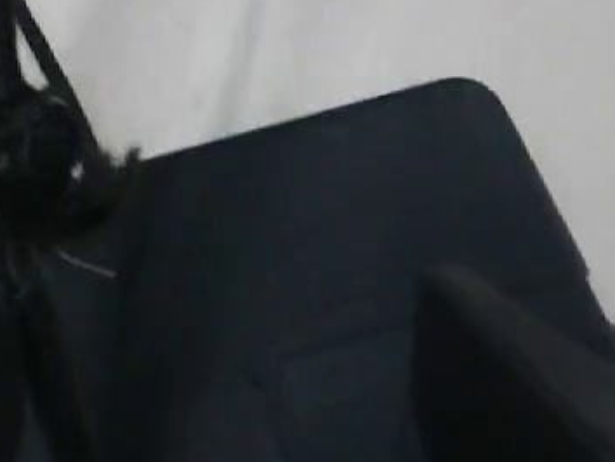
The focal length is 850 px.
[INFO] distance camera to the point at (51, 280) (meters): 0.204
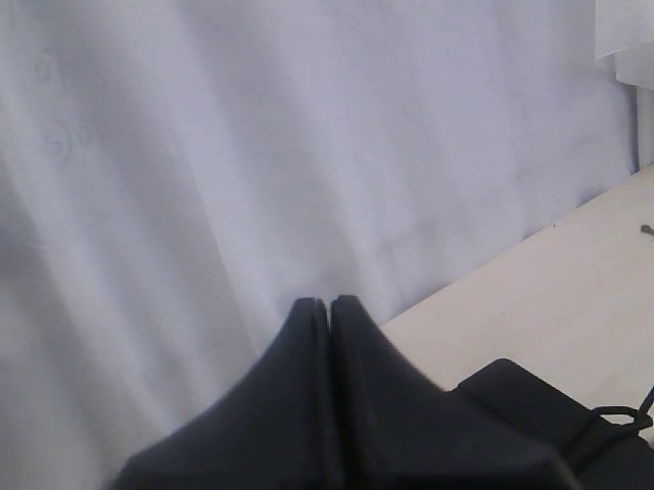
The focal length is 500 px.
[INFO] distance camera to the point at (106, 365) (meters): 0.563
